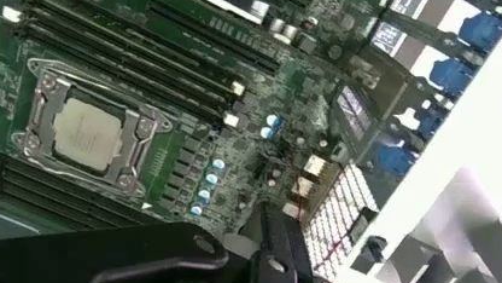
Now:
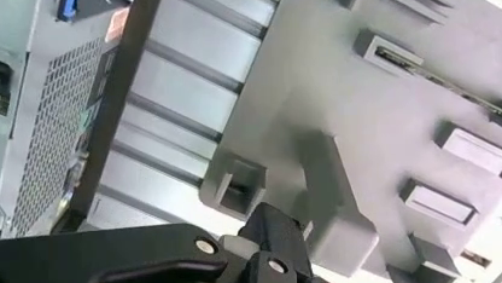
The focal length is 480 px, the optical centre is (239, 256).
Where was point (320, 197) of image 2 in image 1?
out of view
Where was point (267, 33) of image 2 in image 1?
hidden
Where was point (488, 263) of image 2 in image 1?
out of view
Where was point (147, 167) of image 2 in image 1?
hidden
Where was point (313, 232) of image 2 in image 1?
out of view
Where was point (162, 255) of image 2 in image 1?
on the gripper
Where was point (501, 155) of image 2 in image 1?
out of view
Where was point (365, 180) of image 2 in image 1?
out of view
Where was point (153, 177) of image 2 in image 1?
hidden
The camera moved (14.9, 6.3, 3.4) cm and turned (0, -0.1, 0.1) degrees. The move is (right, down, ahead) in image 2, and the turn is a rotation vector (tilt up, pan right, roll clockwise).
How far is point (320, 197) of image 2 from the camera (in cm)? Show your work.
In image 1: out of view, so can't triangulate
Estimated depth ≈ 27.9 cm
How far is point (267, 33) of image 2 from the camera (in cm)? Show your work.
In image 1: hidden, so can't triangulate
Estimated depth ≈ 31.4 cm
